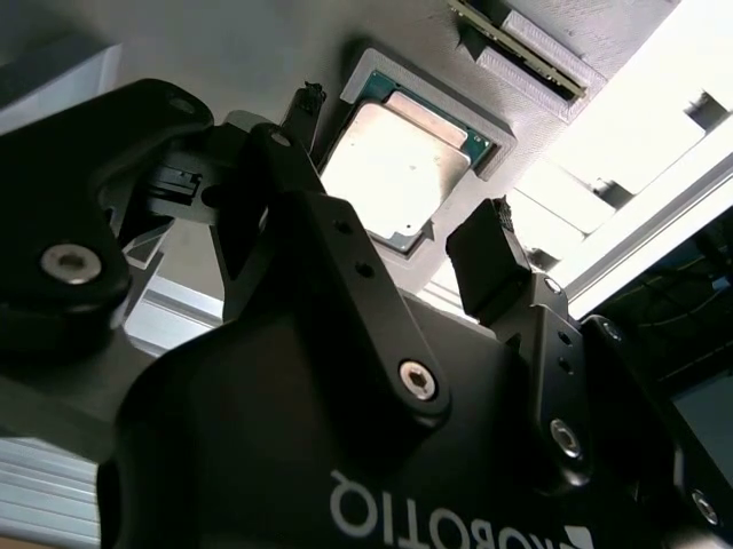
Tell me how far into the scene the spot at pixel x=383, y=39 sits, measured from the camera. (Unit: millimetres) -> 141
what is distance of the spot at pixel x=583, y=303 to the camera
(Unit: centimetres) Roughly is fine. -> 22
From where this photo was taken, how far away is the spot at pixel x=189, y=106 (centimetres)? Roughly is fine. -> 11
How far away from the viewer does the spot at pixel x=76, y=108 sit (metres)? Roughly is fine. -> 0.09
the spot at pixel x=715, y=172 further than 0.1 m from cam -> yes
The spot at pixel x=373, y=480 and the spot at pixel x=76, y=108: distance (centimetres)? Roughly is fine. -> 9
